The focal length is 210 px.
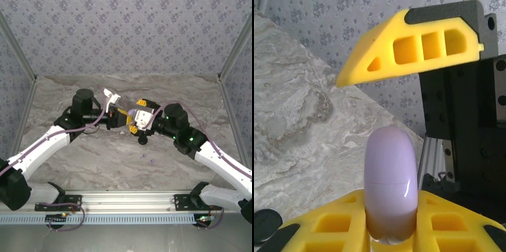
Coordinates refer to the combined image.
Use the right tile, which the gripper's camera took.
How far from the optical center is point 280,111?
454mm

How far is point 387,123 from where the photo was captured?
0.653 meters

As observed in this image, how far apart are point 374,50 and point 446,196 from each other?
116mm

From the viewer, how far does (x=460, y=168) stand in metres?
0.147

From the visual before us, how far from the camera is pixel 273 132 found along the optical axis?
411 mm

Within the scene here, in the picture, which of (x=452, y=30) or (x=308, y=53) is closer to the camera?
(x=452, y=30)

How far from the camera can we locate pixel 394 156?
73 mm

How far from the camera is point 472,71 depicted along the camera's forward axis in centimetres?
12.2

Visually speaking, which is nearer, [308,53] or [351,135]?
[351,135]

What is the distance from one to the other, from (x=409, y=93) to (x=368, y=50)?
2.133 ft

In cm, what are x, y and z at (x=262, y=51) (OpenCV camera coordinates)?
(-30.2, -19.2, 53.6)

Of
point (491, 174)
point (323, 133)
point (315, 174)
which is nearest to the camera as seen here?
point (491, 174)

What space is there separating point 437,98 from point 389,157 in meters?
0.088

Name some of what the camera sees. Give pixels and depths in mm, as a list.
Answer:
- black case (263,227): 292 mm

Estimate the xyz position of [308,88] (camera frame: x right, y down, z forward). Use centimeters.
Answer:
(-18.7, -9.7, 54.5)

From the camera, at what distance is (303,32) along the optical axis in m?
0.707

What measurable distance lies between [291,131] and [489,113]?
1.317ft

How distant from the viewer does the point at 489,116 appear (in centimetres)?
12.7
